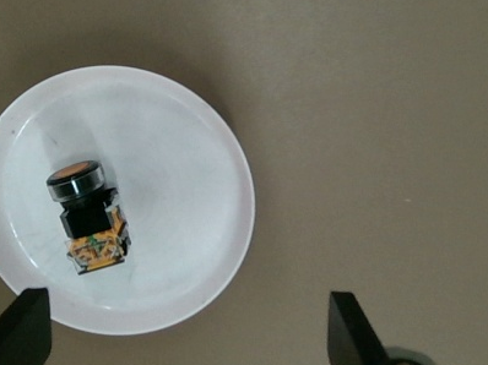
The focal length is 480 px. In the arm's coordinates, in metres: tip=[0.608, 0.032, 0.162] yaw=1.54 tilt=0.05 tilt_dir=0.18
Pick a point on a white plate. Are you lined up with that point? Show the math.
White plate: pixel (163, 146)
Where the gripper would land: (204, 180)
Gap right in the image ≈ -0.026 m
Gap up in the image ≈ 0.023 m
Image right, in the arm's axes = (cos(yaw), sin(yaw)) = (cos(1.54), sin(1.54)) = (0.031, 1.000)
Image up, in the arm's axes = (-sin(yaw), cos(yaw)) = (-1.000, 0.031)
Move = gap right × image right + gap up × image up = -0.026 × (0.031, 1.000) + 0.023 × (-1.000, 0.031) = (-0.024, -0.025) m
New position = tip + move = (0.608, 0.032) + (-0.024, -0.025) = (0.584, 0.007) m
Length of the move = √((-0.024)² + (-0.025)²) = 0.035 m
Lined up (within 0.02 m)? 0.035 ≥ 0.02, so no
